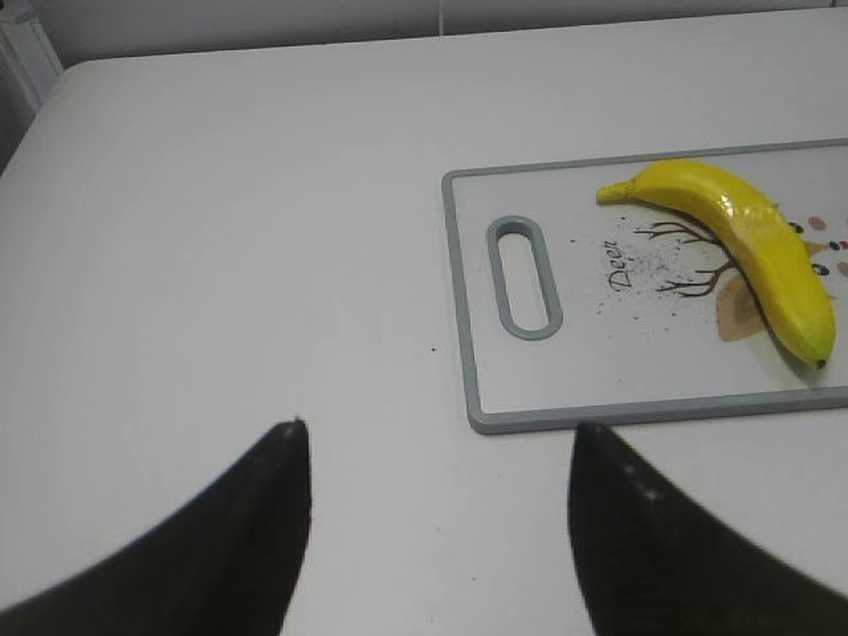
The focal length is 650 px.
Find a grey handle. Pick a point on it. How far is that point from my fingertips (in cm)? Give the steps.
Where the fingertips would meet: pixel (440, 474), depth ≈ 12.0 cm
Grey handle: pixel (522, 225), depth ≈ 47.3 cm
Forward = object depth - fingertip depth = 47.3 - 12.0 = 35.3 cm
Right of the fingertips ≈ 6.6 cm
Down from the fingertips ≈ -8.5 cm
Total distance = √(forward² + right² + down²) = √(35.3² + 6.6² + (-8.5)²) = 36.9 cm
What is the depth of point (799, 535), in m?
0.33
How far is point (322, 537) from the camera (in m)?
0.34
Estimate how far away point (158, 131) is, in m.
0.57
